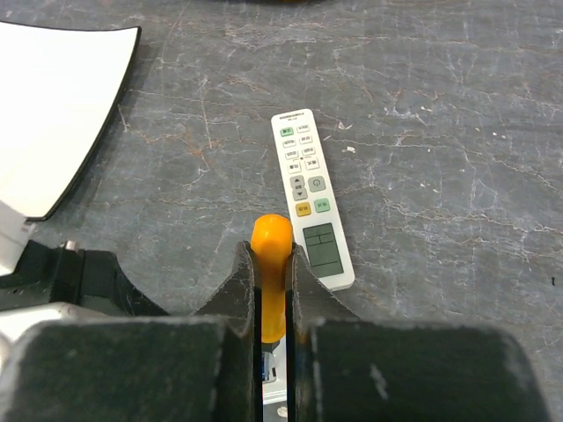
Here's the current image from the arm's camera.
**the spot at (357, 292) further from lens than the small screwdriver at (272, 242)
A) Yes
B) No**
A)

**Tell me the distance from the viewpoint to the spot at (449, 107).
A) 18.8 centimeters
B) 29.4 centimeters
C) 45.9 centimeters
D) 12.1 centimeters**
B)

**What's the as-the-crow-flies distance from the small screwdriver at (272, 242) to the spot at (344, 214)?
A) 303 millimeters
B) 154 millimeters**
B)

